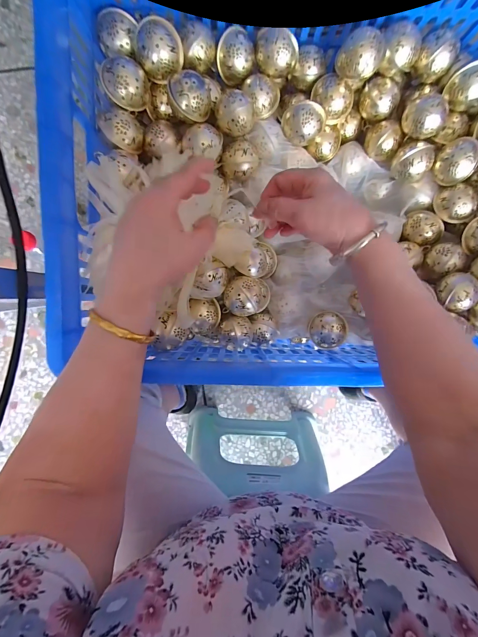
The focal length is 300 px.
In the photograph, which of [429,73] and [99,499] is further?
[429,73]

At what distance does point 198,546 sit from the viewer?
0.640ft

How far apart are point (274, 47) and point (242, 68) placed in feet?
0.15

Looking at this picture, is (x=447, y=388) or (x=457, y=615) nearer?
(x=457, y=615)

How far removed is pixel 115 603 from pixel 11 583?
0.178 ft

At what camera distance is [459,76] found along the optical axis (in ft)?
1.31

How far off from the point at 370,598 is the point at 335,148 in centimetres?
52.0

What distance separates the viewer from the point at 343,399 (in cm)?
73.6

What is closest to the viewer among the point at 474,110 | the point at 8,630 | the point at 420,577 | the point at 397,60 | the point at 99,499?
the point at 8,630

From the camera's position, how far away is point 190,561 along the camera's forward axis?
0.18 meters

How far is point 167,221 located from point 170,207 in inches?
0.44

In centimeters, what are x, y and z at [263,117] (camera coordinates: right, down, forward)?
(3.5, -29.1, 43.4)

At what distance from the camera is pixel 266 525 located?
0.23 metres

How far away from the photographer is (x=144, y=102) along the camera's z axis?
39.0 cm

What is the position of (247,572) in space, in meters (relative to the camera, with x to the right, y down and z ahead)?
(0.005, 0.156, 0.184)

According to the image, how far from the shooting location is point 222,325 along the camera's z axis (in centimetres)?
43.0

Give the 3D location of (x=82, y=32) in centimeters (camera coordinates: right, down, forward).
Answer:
(-18.4, -33.7, 35.2)

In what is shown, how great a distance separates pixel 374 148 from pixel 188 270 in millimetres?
384

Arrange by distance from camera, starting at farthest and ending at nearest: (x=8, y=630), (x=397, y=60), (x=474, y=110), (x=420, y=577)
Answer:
(x=474, y=110) > (x=397, y=60) > (x=420, y=577) > (x=8, y=630)

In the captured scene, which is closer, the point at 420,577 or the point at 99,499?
the point at 420,577

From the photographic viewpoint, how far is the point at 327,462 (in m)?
0.73

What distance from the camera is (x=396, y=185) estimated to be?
0.48m

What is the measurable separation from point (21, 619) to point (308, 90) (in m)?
0.60
